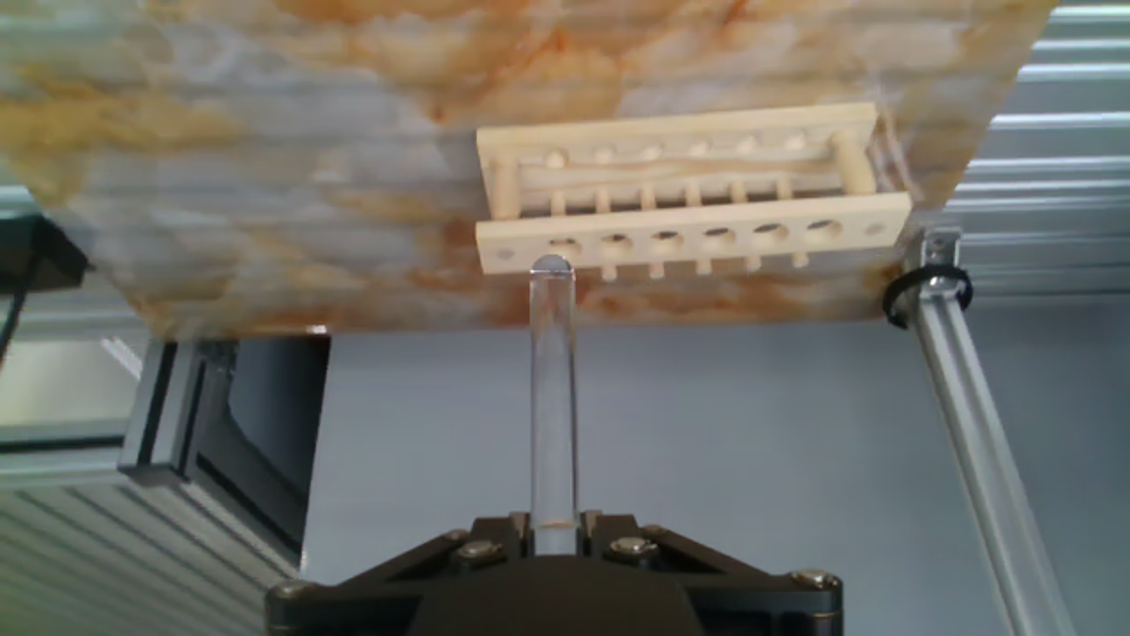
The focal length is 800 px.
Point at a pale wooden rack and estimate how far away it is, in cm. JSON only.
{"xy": [629, 191], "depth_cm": 51.0}
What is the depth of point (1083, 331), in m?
0.849
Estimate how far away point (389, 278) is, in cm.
59.7
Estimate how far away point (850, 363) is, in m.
0.824
